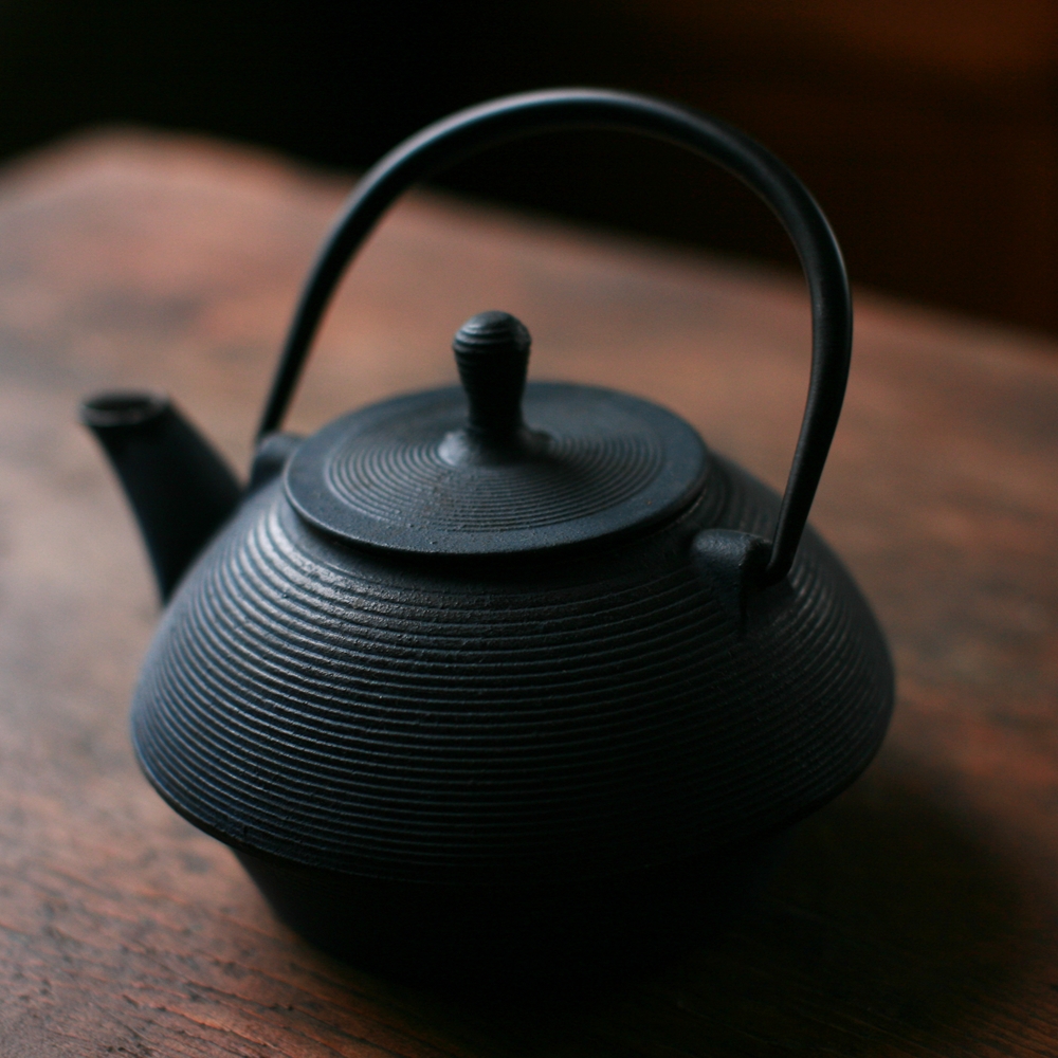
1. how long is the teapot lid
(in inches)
3.5
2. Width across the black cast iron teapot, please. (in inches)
6.4
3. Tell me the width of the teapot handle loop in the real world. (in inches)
4.3
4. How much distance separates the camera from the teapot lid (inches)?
14.3
